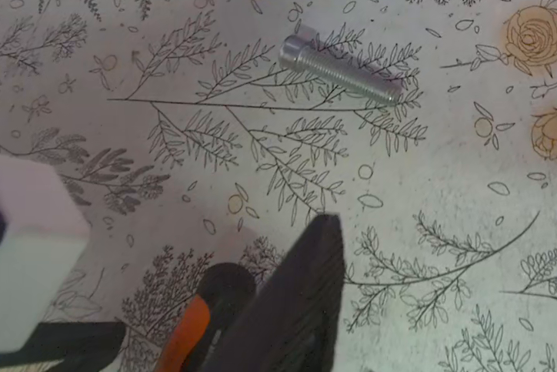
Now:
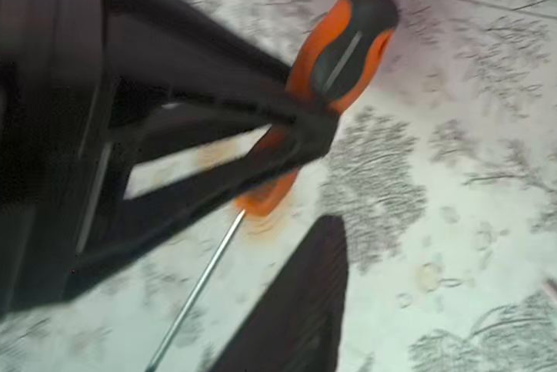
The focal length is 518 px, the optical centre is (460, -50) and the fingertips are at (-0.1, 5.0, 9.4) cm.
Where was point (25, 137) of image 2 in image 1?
out of view
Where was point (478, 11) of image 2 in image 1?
[275, 117]
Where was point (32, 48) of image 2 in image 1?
out of view
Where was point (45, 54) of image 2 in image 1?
out of view
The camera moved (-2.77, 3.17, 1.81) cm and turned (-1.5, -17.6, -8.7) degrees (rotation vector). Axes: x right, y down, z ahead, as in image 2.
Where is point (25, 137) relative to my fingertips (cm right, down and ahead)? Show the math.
Match in image 1: out of view, so can't triangulate
Depth by eye ≈ 10.0 cm
Right of the camera ≈ -8.4 cm
Down from the camera ≈ 3.4 cm
Offset = (right, down, depth) − fingertips = (-8.4, 3.4, 10.0) − (-0.1, 5.0, 9.4) = (-8.3, -1.6, 0.6) cm
Would closing now pinch that exact spot? no
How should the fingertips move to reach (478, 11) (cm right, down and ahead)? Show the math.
Match in image 1: (275, 117)
Lens distortion: small, but non-square pixels can throw off triangulation
Depth by eye ≈ 24.6 cm
Right of the camera ≈ 0.9 cm
Down from the camera ≈ 2.7 cm
Offset = (right, down, depth) − fingertips = (0.9, 2.7, 24.6) − (-0.1, 5.0, 9.4) = (1.0, -2.3, 15.2) cm
Would closing now pinch that exact spot? no
